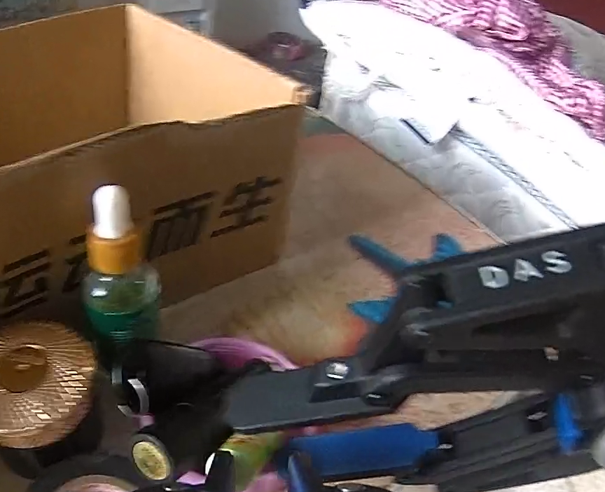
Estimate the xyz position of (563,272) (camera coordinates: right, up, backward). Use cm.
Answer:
(6.3, -0.4, -11.6)

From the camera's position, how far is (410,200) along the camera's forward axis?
0.411m

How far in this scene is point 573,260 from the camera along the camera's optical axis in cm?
11.6

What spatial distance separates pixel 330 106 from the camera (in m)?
0.732

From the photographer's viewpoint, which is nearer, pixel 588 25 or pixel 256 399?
pixel 256 399

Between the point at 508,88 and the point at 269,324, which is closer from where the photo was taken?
the point at 269,324

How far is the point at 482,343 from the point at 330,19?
0.633 m

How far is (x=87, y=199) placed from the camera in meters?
0.199

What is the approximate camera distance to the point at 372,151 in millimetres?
467

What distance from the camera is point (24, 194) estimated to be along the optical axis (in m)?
0.177

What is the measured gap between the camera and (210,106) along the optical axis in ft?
1.073

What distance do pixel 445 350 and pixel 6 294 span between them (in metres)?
0.176

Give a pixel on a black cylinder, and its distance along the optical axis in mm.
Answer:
(179, 368), 201 mm

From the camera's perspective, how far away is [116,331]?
210mm

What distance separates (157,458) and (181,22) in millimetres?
1682

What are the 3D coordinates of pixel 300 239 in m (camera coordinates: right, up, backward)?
(-0.001, 0.004, -0.345)

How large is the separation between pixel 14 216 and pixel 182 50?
19.8 centimetres

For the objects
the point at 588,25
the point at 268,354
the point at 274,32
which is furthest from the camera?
the point at 588,25

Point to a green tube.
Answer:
(253,445)
